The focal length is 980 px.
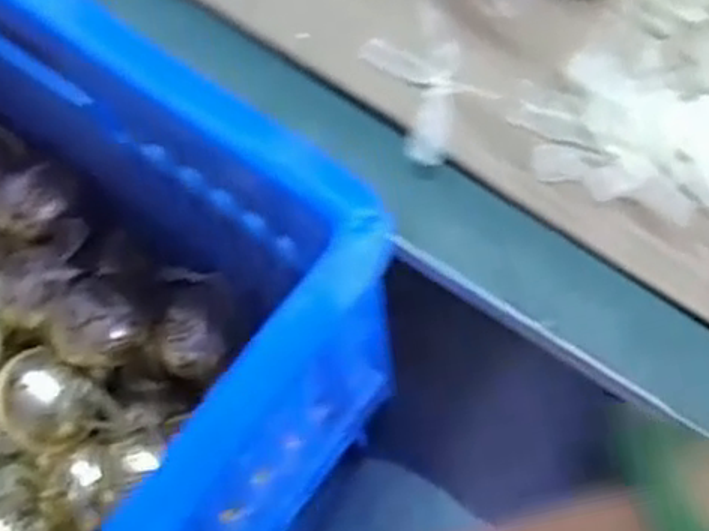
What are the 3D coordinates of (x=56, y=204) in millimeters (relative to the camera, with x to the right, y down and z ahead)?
(-182, -38, 628)

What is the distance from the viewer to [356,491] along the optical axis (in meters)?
0.539

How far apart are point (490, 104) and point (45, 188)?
33.9 centimetres

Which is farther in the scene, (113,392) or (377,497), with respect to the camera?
(113,392)

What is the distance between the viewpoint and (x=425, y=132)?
0.394 metres

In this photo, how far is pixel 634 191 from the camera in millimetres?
367

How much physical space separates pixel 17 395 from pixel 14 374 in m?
0.015

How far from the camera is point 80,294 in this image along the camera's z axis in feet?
1.950

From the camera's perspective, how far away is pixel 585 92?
379 mm

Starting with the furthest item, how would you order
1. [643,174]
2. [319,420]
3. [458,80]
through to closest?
1. [319,420]
2. [458,80]
3. [643,174]

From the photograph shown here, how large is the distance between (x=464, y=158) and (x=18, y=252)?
366mm

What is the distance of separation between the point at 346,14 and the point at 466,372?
0.215 metres

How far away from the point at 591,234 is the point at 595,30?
89mm

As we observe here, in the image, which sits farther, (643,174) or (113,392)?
(113,392)

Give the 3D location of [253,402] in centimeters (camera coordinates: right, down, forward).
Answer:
(-3.3, 4.5, 33.1)

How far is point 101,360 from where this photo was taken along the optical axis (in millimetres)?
618

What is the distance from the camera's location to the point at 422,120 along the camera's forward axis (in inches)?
15.55

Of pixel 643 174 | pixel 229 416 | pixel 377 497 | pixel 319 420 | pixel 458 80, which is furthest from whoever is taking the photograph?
pixel 377 497

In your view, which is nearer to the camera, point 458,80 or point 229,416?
point 229,416

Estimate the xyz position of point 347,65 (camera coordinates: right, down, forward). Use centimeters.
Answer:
(-0.3, -8.5, 41.3)

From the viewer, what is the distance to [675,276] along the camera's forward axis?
0.363 m

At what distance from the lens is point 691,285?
1.181ft

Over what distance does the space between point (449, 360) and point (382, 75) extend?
0.192 meters
